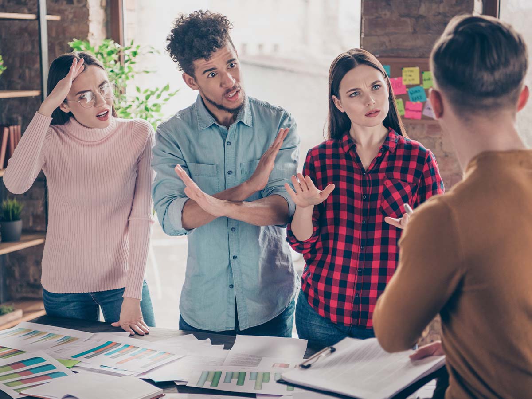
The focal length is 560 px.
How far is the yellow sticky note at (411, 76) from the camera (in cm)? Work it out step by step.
Opposite edges: (410, 67), (410, 85)
True size ≈ 10.5 cm
Size in pixels = 85 − 67 = 18 px
Depth = focal length × true size ÷ size in pixels = 560 × 10.5 ÷ 18 = 326.7 cm
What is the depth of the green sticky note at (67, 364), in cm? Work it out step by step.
Opposite edges: (57, 361), (78, 361)
True size ≈ 5.8 cm
Size in pixels = 78 − 57 = 21 px
Depth = focal length × true size ÷ size in pixels = 560 × 5.8 ÷ 21 = 154.7 cm
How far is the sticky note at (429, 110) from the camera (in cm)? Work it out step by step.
Opposite edges: (427, 99), (433, 119)
True size ≈ 11.8 cm
Size in pixels = √((433 − 427)² + (119 − 99)²) = 21 px
Depth = focal length × true size ÷ size in pixels = 560 × 11.8 ÷ 21 = 314.7 cm
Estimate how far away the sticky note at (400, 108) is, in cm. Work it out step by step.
Opposite edges: (398, 98), (402, 116)
True size ≈ 10.6 cm
Size in pixels = √((402 − 398)² + (116 − 98)²) = 18 px
Depth = focal length × true size ÷ size in pixels = 560 × 10.6 ÷ 18 = 329.8 cm
